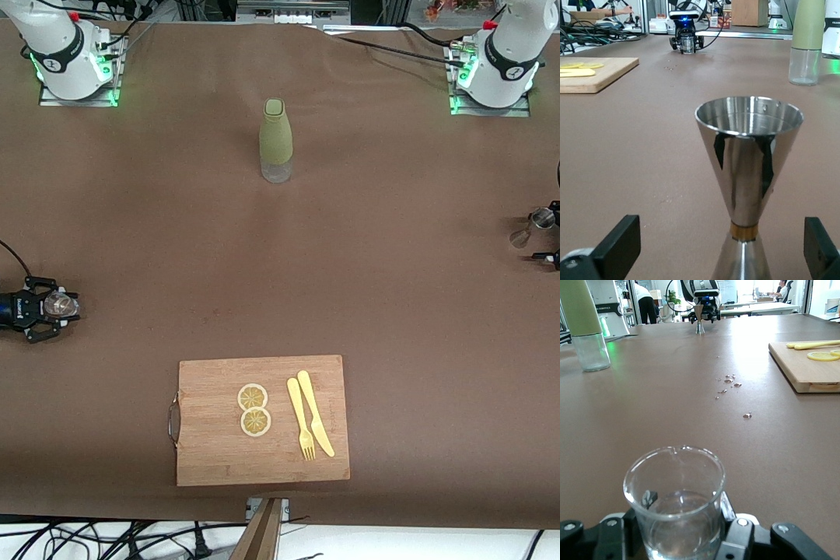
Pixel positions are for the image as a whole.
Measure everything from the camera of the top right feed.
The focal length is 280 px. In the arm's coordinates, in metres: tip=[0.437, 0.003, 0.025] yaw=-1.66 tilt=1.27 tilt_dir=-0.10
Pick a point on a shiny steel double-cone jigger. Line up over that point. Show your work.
Shiny steel double-cone jigger: at (748, 178)
Where the gripper would land: (723, 221)
Gap right in the picture: about 0.013 m
Gap up in the picture: about -0.032 m, after correcting for the viewing angle (in raw pixels, the point is above the landing spot)
Picture right, in the arm's axes = (cos(yaw), sin(yaw)) = (cos(-1.66), sin(-1.66)) = (-0.089, -0.996)
Picture up, in the arm's axes = (-sin(yaw), cos(yaw)) = (0.996, -0.089)
Move = gap right * picture right + gap up * picture up = 0.013 * (-0.089, -0.996) + (-0.032) * (0.996, -0.089) = (-0.033, -0.010) m
Goal = tip + move = (0.437, 0.003) + (-0.033, -0.010) = (0.404, -0.007) m
Length of the move = sqrt((-0.033)^2 + (-0.010)^2) = 0.034 m
Lined up before moving (within 0.02 m)? 0.034 >= 0.02, so no
